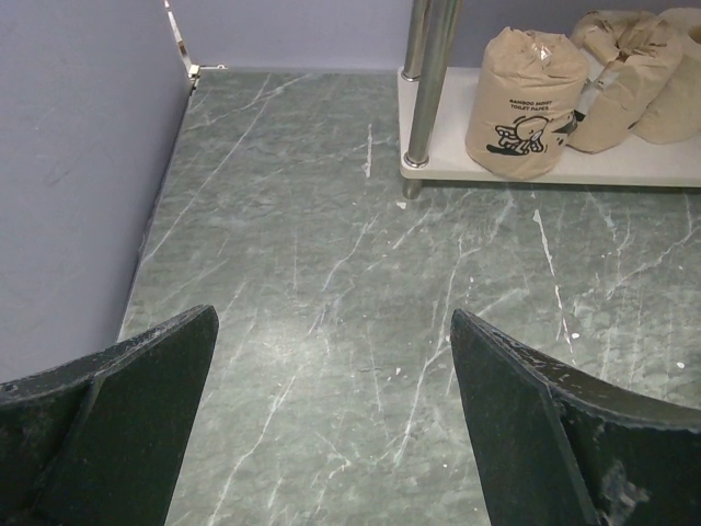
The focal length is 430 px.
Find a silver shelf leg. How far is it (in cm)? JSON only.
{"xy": [414, 43], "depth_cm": 55.2}
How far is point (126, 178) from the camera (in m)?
0.521
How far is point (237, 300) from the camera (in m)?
0.500
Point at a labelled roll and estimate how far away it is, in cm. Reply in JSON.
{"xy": [533, 71], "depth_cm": 40.8}
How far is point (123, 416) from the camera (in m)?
0.085
